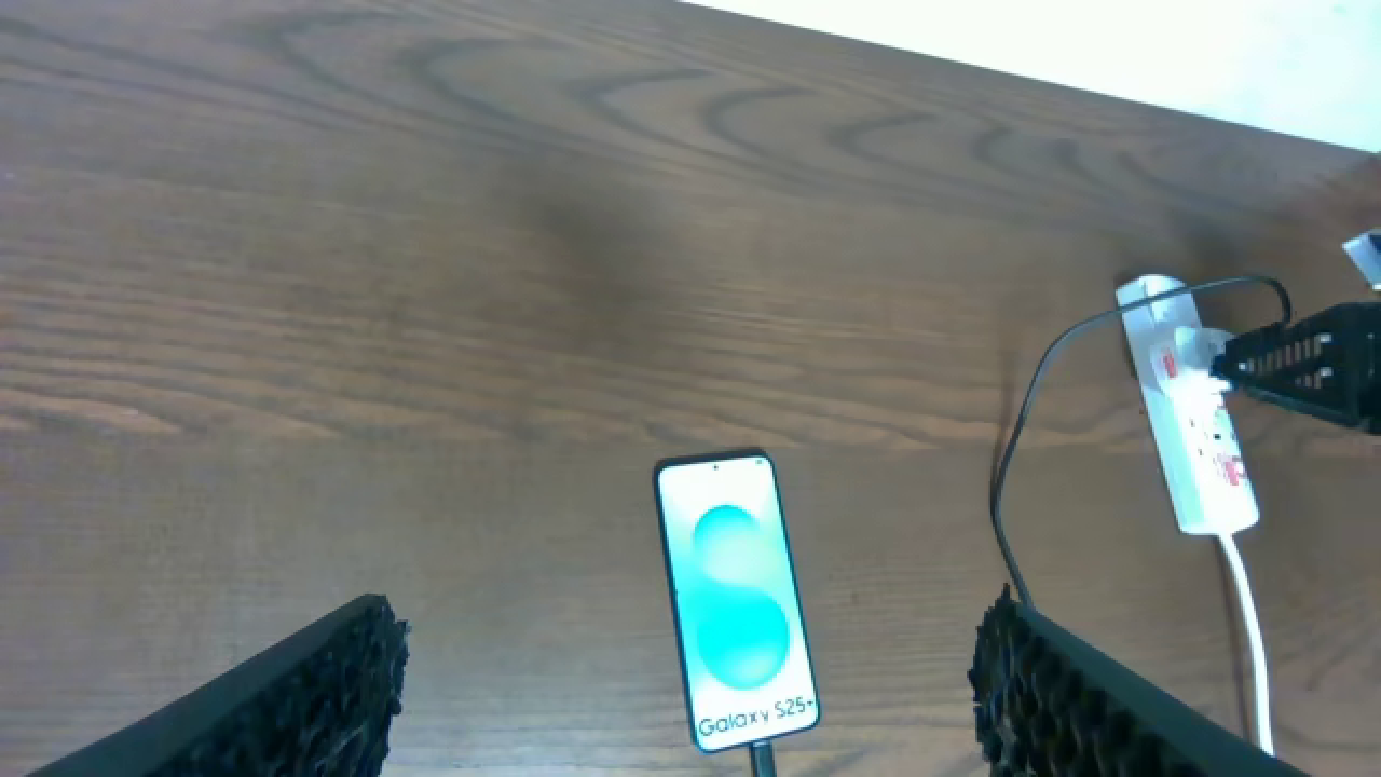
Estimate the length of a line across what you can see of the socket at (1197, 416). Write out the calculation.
True size ≈ 18.1 cm
Edges: (1166, 301), (1229, 533)
Size in pixels = √((1229 - 1166)² + (533 - 301)²) = 240 px
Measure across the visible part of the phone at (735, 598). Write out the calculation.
True size ≈ 7.4 cm
Edges: (672, 608), (796, 589)
Size in pixels = √((796 - 672)² + (608 - 589)²) = 125 px
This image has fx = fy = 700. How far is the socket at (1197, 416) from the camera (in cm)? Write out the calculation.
Distance = focal length · true size / size in pixels = 700 · 18.1 / 240 = 52.8 cm
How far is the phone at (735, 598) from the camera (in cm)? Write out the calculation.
Distance = focal length · true size / size in pixels = 700 · 7.4 / 125 = 41.4 cm
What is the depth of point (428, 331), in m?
0.401
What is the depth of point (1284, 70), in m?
0.655
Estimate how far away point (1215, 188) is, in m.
0.674
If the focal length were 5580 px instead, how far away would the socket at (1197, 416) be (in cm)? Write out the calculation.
Distance = focal length · true size / size in pixels = 5580 · 18.1 / 240 = 420.8 cm
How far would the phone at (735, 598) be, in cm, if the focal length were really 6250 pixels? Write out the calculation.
Distance = focal length · true size / size in pixels = 6250 · 7.4 / 125 = 370.0 cm
